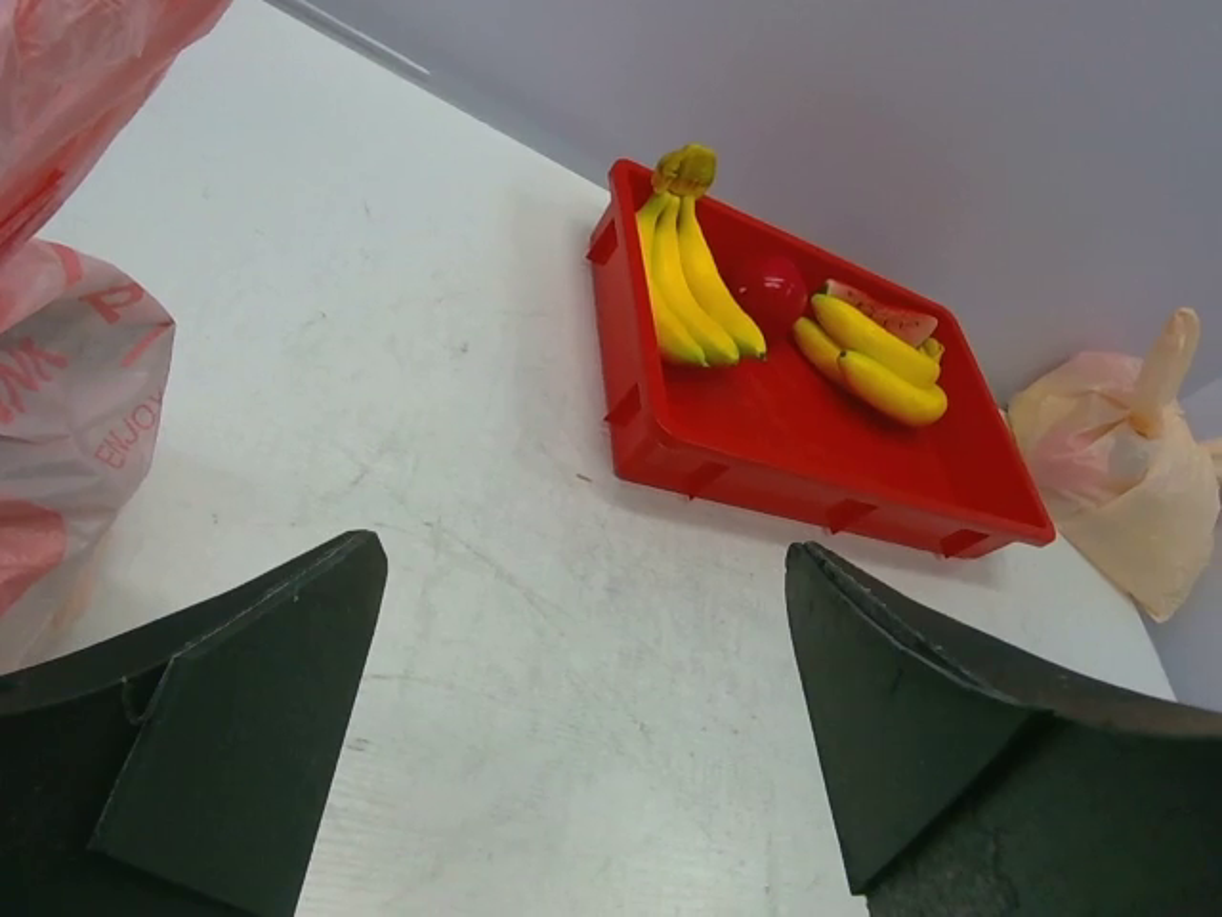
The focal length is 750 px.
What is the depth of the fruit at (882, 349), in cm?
75.0
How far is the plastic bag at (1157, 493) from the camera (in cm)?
82.6
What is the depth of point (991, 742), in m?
0.072
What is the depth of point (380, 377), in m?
0.480
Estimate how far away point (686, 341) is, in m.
0.583
